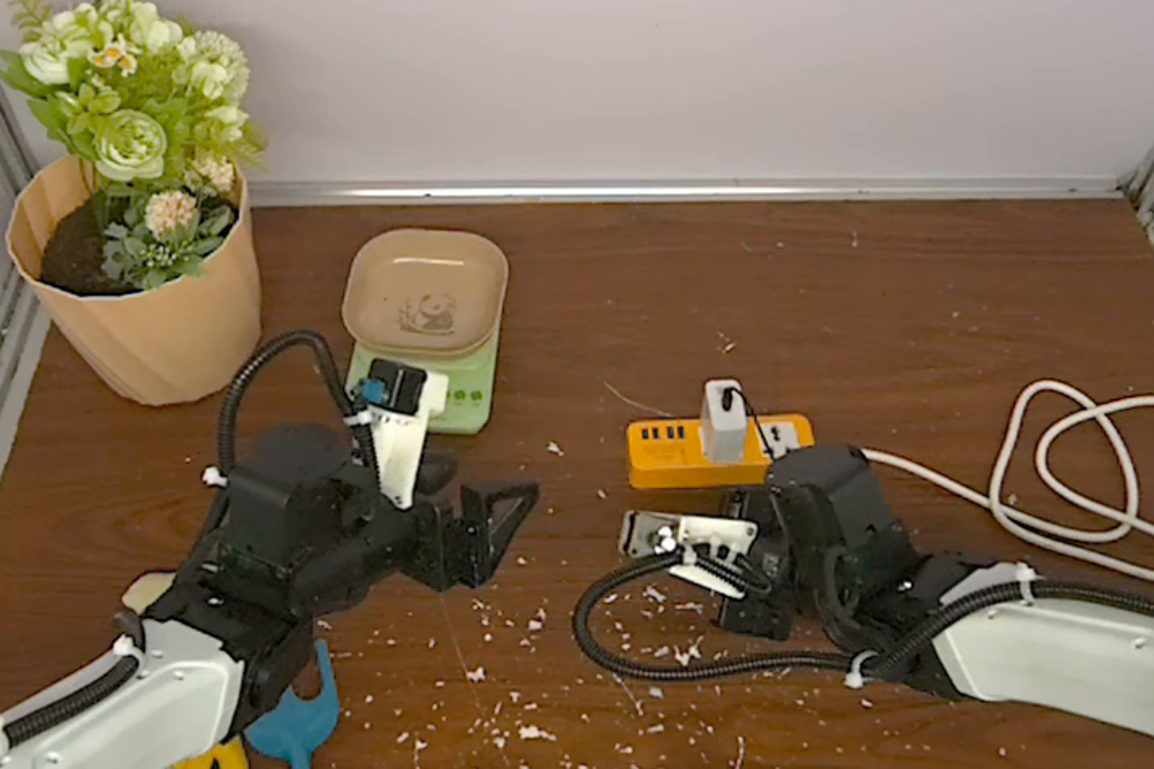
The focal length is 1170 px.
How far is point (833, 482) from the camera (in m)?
0.708
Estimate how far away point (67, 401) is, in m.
1.074
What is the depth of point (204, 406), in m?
1.082
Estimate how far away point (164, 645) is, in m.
0.611
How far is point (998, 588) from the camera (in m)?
0.616
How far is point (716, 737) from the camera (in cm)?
87.6
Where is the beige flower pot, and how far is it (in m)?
(155, 281), 0.921 m
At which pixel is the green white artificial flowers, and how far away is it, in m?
(152, 115), 0.918 m
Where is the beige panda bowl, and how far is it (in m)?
(409, 293), 1.103 m
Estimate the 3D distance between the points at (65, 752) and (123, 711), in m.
0.044
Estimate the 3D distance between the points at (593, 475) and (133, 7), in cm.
54.2
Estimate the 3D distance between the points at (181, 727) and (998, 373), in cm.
80.6
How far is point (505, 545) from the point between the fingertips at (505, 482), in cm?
7.3
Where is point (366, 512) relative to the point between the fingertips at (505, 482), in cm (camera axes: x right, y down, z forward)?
-8.8, 0.5, -9.2
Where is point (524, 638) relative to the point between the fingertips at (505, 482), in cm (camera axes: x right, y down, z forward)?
1.4, 13.5, 7.5
